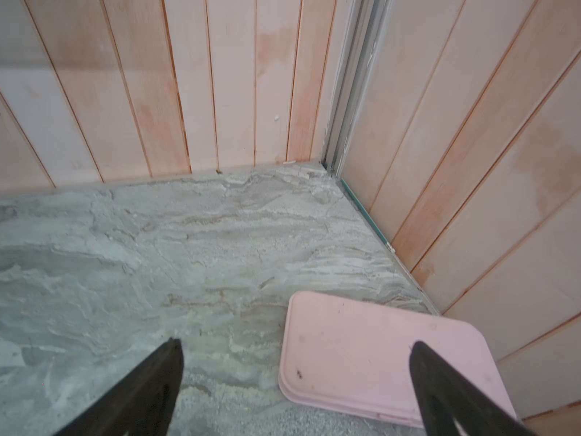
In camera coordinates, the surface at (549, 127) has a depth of 20.9 cm.
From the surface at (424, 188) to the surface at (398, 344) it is 20.3 cm.
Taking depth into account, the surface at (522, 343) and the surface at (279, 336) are 24.9 cm apart.
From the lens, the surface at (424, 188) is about 33.8 cm away.
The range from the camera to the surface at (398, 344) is 23.3 cm.
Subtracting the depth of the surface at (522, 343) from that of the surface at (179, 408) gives -3.9 cm.
